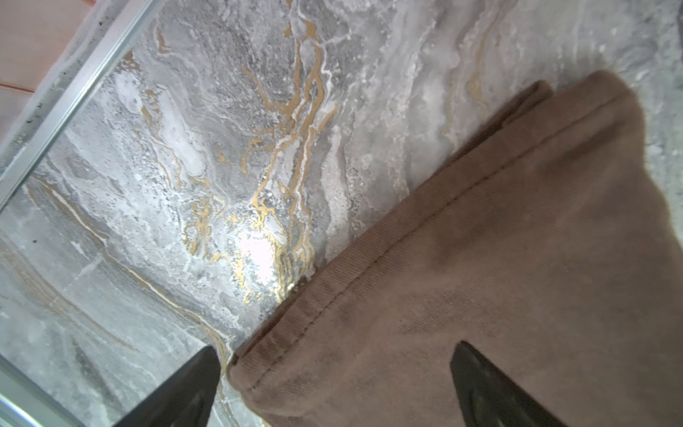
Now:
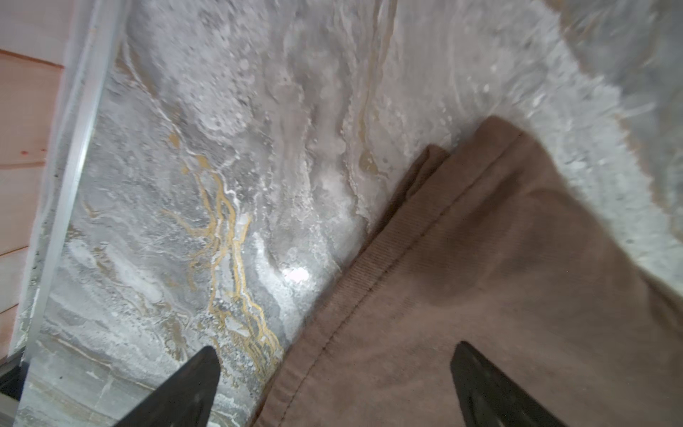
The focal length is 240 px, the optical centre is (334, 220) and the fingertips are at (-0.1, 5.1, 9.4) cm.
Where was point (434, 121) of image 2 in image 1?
[547, 64]
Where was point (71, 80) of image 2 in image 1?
out of view
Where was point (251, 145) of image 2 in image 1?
[367, 28]
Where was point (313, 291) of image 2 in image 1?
[373, 209]
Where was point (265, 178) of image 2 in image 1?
[368, 69]
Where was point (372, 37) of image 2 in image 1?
out of view
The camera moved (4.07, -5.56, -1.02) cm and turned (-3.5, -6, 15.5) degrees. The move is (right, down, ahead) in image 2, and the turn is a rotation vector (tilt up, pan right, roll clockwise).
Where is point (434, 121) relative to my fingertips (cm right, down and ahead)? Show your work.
In image 1: (547, 64)
Lens distortion: small
Corrected for the turn = (547, 64) rotated by (3.5, 6, -15.5) degrees = (548, -39)
Disparity in y = -39 - 121 = -160 px
Pixels from centre = -39 - 220 = -259 px
Depth = (focal length * move down - pixels from centre * move ahead) / disparity = (240 * (-5.56) - (-259) * (-1.02)) / (-160) = (-1334.4 - 264.18) / (-160) = -1598.58 / (-160) = 10.0 cm
Right of the camera: about 4.2 cm
Down from the camera: about -3.9 cm
Offset = (right, down, depth) - fingertips = (4.2, -3.9, 10.0) - (-0.1, 5.1, 9.4) = (4.3, -9.0, 0.6) cm
Between the fingers? no
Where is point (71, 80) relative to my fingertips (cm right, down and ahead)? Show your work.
In image 1: out of view, so can't triangulate
Depth by eye: about 15.2 cm
Right of the camera: about -16.7 cm
Down from the camera: about -8.4 cm
Offset = (right, down, depth) - fingertips = (-16.7, -8.4, 15.2) - (-0.1, 5.1, 9.4) = (-16.6, -13.5, 5.8) cm
Between the fingers? no
